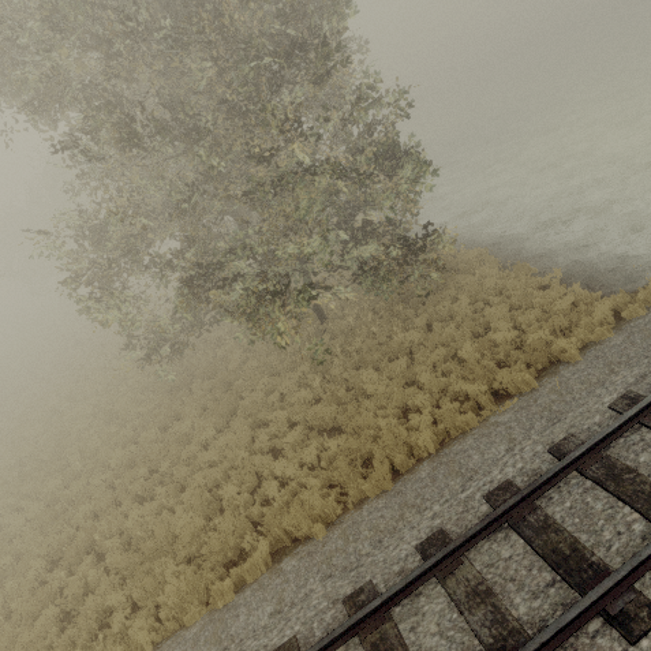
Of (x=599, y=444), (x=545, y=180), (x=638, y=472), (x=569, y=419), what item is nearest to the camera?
(x=638, y=472)

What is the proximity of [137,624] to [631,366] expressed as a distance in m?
10.8

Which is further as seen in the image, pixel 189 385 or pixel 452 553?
pixel 189 385

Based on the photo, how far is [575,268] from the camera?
13.4 meters

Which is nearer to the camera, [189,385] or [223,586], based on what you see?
[223,586]

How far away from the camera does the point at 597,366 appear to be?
9.21 m

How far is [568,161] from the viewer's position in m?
21.7

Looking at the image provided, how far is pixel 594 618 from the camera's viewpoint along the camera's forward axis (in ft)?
19.2

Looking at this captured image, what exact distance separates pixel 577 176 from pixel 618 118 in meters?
8.65

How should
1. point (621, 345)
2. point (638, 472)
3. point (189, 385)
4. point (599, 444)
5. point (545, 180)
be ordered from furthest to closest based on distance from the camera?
point (545, 180), point (189, 385), point (621, 345), point (599, 444), point (638, 472)

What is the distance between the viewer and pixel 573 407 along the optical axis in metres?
8.58

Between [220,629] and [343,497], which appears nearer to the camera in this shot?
[220,629]

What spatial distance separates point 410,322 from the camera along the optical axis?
14.4 m

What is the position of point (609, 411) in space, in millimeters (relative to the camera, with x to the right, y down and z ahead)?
(4969, 1464, 8068)

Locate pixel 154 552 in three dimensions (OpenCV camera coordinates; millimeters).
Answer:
(-3912, 5108, 10357)

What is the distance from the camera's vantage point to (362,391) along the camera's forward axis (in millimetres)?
12442

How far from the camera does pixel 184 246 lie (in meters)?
14.7

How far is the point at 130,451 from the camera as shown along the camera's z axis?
15058 millimetres

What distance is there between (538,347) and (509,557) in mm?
5156

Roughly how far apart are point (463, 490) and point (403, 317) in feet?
23.9

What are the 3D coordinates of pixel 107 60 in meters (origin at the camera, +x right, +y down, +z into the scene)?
(-4.77, -5.78, 8.82)
